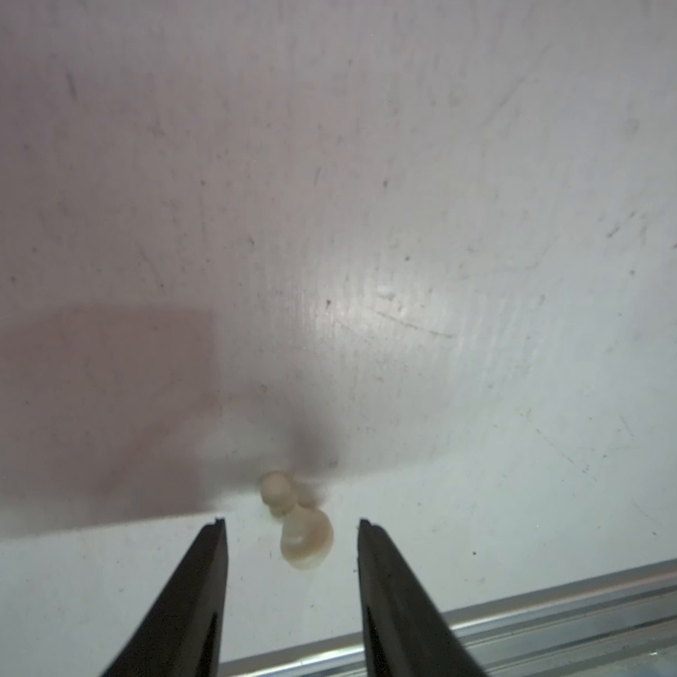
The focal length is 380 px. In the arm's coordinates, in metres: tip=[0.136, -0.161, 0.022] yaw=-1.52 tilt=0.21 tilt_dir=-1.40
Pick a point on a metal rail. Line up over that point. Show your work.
Metal rail: at (625, 580)
Spot straight below the gripper: (281, 509)
Offset right in the picture ≈ 0.164 m
Offset up in the picture ≈ -0.088 m
Picture right, in the arm's axes = (cos(yaw), sin(yaw)) = (cos(-1.52), sin(-1.52)) = (0.051, -0.999)
Picture up, in the arm's axes = (-sin(yaw), cos(yaw)) = (0.999, 0.051)
Move = offset right × picture right + offset up × picture up = 0.164 × (0.051, -0.999) + (-0.088) × (0.999, 0.051) = (-0.080, -0.168) m
Target = tip + move = (0.136, -0.161) + (-0.080, -0.168) = (0.056, -0.329) m
Distance to move = √((-0.080)² + (-0.168)²) = 0.186 m
Lined up already (within 0.02 m)? 0.186 ≥ 0.02, so no
